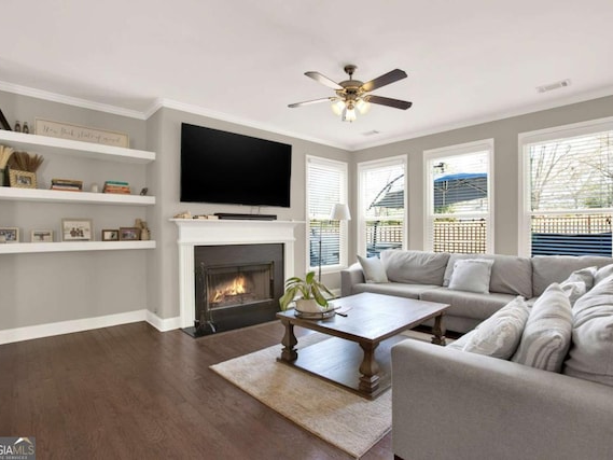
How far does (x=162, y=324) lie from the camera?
3967 millimetres

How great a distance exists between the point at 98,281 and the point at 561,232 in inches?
217

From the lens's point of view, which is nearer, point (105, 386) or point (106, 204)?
point (105, 386)

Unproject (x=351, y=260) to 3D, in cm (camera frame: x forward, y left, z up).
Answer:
(613, -82, -54)

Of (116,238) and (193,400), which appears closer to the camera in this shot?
(193,400)

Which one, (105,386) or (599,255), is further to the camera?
(599,255)

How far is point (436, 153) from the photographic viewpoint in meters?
5.02

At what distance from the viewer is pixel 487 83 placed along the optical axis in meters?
3.48

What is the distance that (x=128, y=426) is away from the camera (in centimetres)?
207

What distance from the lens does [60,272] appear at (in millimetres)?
3824

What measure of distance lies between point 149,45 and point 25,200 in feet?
7.20

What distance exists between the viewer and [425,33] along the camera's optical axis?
8.48 ft

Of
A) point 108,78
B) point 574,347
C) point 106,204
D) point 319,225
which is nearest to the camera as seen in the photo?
point 574,347

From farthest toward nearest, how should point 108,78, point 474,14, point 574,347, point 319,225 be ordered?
1. point 319,225
2. point 108,78
3. point 474,14
4. point 574,347

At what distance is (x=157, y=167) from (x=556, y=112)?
474 cm

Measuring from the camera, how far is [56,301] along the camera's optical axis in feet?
12.4

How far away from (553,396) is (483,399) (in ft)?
0.75

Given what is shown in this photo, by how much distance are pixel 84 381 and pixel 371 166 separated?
4.85 metres

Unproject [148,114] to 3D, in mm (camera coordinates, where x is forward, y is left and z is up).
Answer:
(4303, 1987, 1450)

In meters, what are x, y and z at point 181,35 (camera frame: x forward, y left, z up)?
(2.63, 0.96, 1.50)

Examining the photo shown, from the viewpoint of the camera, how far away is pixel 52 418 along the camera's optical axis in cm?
215

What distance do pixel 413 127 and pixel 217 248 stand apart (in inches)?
129

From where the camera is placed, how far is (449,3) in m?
2.24
